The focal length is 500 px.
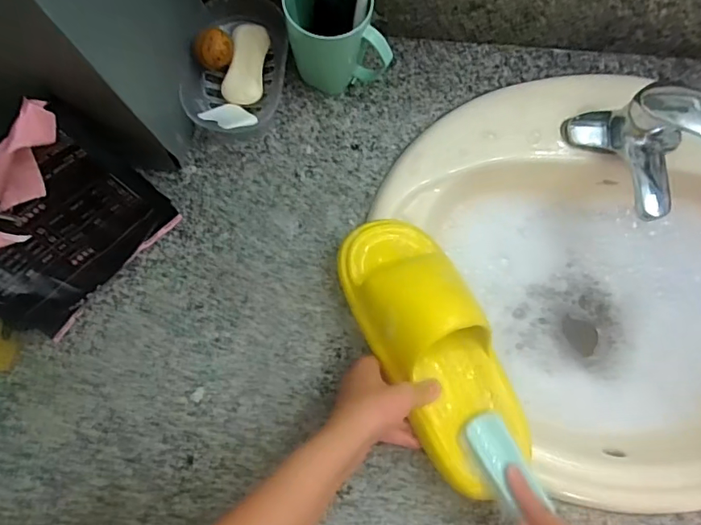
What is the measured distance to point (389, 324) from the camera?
1.423ft

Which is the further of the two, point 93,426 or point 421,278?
point 93,426

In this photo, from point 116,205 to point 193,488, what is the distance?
0.282 m

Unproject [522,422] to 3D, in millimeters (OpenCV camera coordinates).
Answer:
(159, 148, 462)

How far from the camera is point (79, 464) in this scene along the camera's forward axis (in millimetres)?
487

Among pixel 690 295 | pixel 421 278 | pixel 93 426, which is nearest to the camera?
pixel 421 278

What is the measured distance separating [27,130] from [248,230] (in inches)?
9.14

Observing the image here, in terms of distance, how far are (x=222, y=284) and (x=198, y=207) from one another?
0.089m

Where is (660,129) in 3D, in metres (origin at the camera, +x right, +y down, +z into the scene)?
(0.297, -0.128, 0.480)

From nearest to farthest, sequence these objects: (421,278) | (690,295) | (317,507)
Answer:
(317,507), (421,278), (690,295)

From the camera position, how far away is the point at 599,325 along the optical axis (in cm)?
58.5

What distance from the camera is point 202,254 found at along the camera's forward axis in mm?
529

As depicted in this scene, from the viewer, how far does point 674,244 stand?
0.575 m

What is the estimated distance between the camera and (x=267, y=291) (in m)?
0.523

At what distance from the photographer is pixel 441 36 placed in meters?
0.578

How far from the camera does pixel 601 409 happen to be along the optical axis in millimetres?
558

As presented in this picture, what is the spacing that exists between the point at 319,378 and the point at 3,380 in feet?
1.038

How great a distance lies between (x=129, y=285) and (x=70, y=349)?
8.6 centimetres

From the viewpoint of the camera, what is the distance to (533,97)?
1.841 ft

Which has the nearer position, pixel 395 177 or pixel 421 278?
pixel 421 278

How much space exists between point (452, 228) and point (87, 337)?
0.413 metres

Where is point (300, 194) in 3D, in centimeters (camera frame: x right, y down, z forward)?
(-5.4, -7.4, 54.3)

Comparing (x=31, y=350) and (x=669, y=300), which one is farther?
(x=669, y=300)
